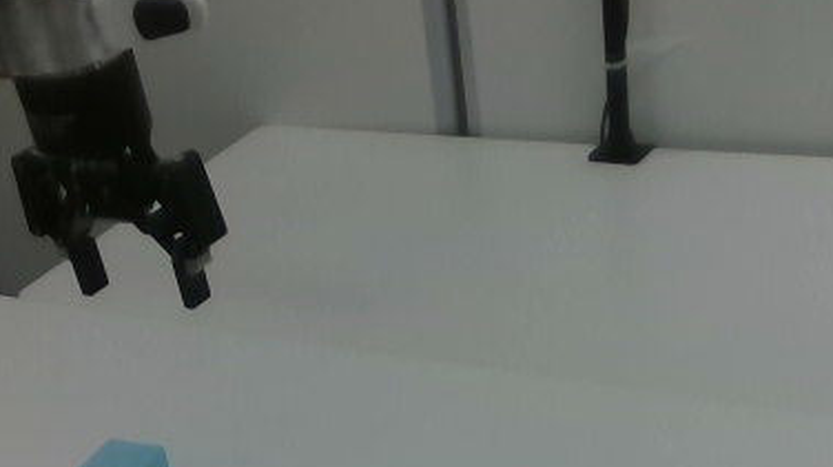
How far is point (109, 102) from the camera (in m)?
0.820
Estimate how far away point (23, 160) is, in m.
0.889
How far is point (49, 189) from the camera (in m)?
0.911
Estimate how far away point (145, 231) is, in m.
0.862
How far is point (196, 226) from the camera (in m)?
0.846
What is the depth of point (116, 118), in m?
0.826
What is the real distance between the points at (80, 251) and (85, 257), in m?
0.006
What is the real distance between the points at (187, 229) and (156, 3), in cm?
13.7
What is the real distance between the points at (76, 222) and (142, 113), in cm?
9.6
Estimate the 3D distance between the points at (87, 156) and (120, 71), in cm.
5.5
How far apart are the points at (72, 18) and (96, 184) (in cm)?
11.8
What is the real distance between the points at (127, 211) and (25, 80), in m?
0.100
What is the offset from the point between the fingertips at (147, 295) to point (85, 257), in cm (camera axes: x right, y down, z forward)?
-4.4, -2.6, 0.5
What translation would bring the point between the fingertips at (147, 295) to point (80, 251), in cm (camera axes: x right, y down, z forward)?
-4.6, -3.0, 0.0
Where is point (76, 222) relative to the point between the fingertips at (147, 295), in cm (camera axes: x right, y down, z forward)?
-4.2, -4.6, -2.7
